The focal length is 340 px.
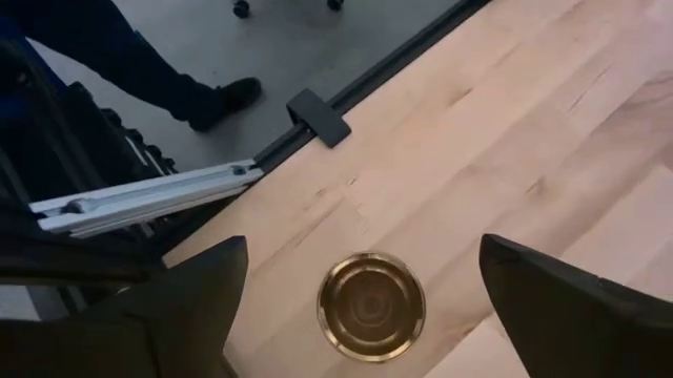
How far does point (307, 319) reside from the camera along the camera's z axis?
0.828 feet

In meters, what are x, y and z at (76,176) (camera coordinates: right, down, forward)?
(-0.202, -0.011, 0.265)

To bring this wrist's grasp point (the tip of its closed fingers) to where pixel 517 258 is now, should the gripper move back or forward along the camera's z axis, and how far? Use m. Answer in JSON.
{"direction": "back", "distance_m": 0.019}

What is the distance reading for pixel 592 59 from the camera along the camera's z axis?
0.979ft

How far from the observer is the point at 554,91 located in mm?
292

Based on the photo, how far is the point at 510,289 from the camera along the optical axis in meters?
0.092

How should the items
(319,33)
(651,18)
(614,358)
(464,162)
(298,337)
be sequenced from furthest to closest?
1. (319,33)
2. (651,18)
3. (464,162)
4. (298,337)
5. (614,358)

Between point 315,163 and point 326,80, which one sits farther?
point 326,80

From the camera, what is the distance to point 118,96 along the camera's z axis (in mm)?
1331

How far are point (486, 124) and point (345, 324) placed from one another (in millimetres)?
200

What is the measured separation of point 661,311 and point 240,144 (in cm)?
123.9

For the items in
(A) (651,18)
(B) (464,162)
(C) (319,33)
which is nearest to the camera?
(B) (464,162)

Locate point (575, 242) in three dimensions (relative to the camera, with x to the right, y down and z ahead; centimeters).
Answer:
(18.2, 3.8, 25.4)

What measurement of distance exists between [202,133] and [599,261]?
123.3 cm

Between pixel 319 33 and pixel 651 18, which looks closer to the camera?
pixel 651 18

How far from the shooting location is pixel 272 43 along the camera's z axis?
1.351m

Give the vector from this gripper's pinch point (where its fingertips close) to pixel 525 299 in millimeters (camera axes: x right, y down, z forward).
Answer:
(38, 9, -23)

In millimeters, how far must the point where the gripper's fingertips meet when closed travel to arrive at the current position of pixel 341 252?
159

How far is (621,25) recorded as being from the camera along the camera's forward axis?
1.004ft

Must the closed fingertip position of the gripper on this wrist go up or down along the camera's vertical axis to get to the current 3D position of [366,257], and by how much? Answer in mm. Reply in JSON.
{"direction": "down", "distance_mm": 33}

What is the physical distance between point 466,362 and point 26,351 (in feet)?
0.842

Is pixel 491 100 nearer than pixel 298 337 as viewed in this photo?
No

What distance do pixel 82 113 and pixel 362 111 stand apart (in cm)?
25.7

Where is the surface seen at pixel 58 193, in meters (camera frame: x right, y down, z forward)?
(-0.213, 0.002, 0.261)

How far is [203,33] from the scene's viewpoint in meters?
1.398

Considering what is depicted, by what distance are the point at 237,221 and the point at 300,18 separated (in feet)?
4.316

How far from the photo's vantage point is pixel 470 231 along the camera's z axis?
0.861ft
